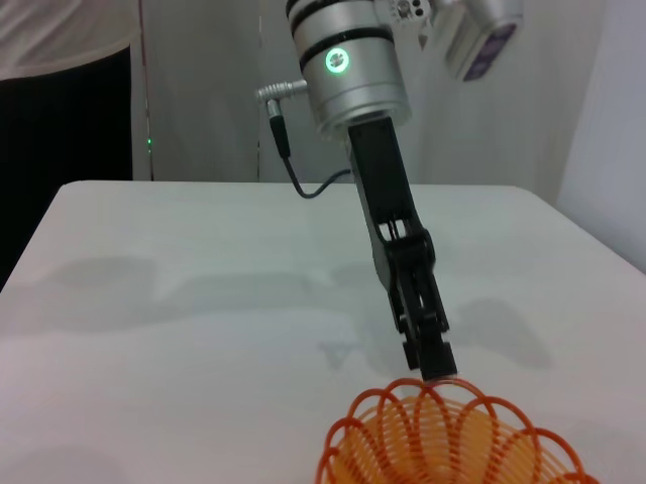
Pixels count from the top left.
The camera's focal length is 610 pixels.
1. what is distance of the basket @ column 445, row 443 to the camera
Close to 33.6 centimetres.
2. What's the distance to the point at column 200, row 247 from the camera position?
59.5 centimetres or so.
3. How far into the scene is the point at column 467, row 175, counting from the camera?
Somewhere near 112.6 centimetres.
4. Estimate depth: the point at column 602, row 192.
Estimated at 74.2 centimetres.
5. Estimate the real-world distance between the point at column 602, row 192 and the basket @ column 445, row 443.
Around 51.4 centimetres, point to point.
